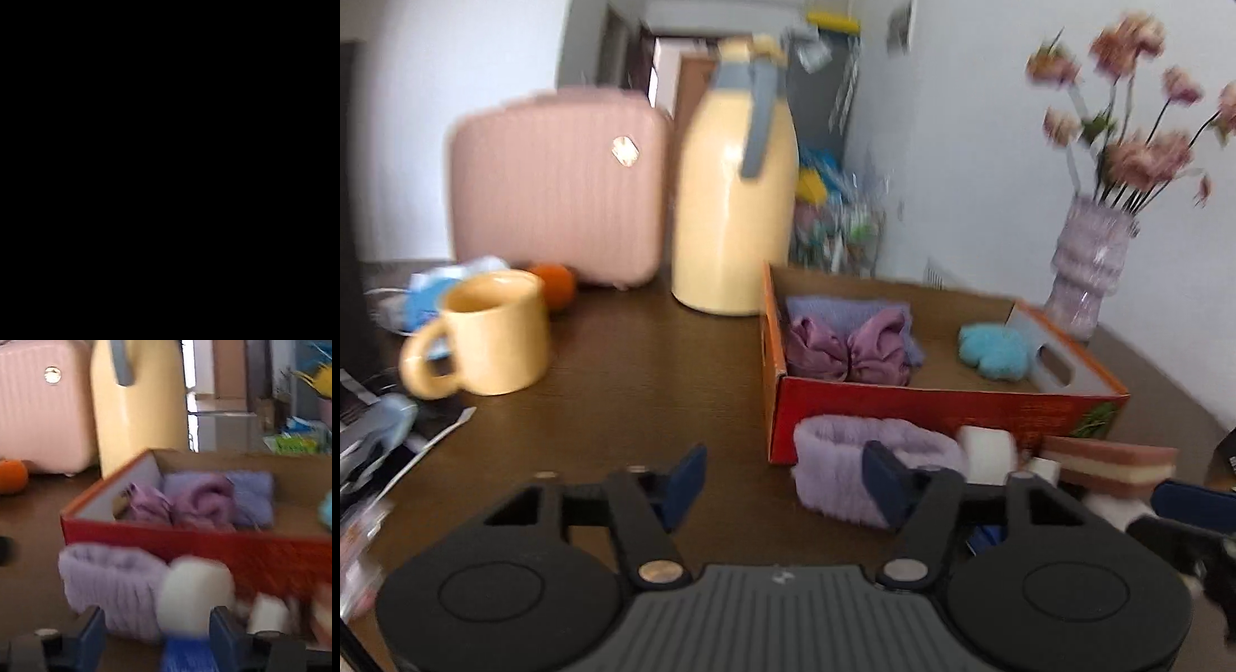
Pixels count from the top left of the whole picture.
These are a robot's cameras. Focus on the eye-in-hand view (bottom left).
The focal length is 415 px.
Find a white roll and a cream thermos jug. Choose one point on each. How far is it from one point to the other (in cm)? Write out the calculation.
White roll: pixel (192, 597), depth ≈ 27.5 cm
Cream thermos jug: pixel (137, 384), depth ≈ 54.0 cm
Offset across the image ≈ 23.9 cm
Depth offset = 54.0 − 27.5 = 26.5 cm
Distance = √(offset across the image² + depth offset²) = √(23.9² + 26.5²) = 35.7 cm
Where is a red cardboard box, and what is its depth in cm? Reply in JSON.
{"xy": [267, 556], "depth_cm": 30.7}
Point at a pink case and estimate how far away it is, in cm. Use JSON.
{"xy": [20, 400], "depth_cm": 64.2}
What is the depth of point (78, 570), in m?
0.319
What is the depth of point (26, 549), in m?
0.468
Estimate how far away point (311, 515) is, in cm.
47.8
